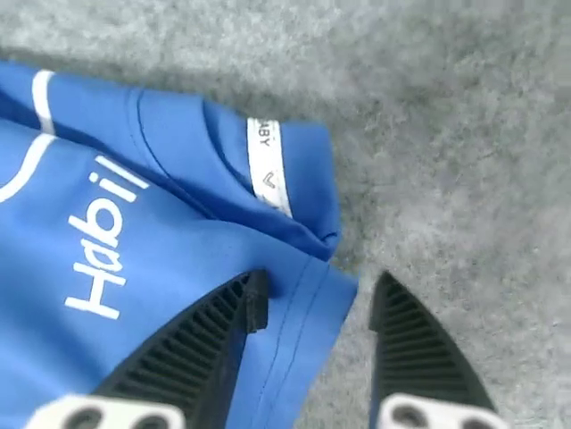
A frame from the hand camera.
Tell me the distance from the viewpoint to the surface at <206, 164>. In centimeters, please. ~13.1 centimeters
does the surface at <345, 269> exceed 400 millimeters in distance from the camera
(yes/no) no
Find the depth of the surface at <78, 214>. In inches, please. ~5.2 inches
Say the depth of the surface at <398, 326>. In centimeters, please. ~10.3 centimeters
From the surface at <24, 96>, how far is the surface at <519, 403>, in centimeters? ~23.9 centimeters
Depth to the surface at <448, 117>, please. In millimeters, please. ~147 millimeters
